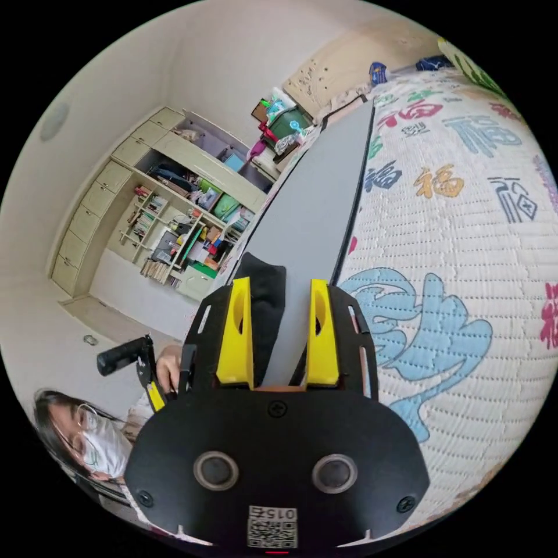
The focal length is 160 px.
the surface at [320, 169] further than 1 ft from cam
(A) No
(B) Yes
(B)
how far away is the surface at [236, 159] from the surface at [200, 263]
(A) 4 ft
(B) 8 ft
(B)
Please tell me the depth of the surface at [318, 218] as seen from the camera. Report lengths in feet. Roughly is fine.
1 ft.
the depth at the surface at [275, 146]?
(A) 10 ft
(B) 6 ft
(B)
Along the viewing direction, how far away is the surface at [241, 161]?
(A) 9 ft
(B) 20 ft
(A)
How far back from the surface at [289, 151] is the surface at [200, 263] along the optical axis?
(A) 9 ft
(B) 17 ft
(C) 4 ft
(D) 2 ft
(C)
The surface at [318, 218] is how far from the surface at [275, 146]?
(A) 8 ft
(B) 5 ft
(A)
I want to know how far the surface at [236, 159] is from the camera.
(A) 9 ft
(B) 4 ft
(C) 19 ft
(D) 2 ft
(A)
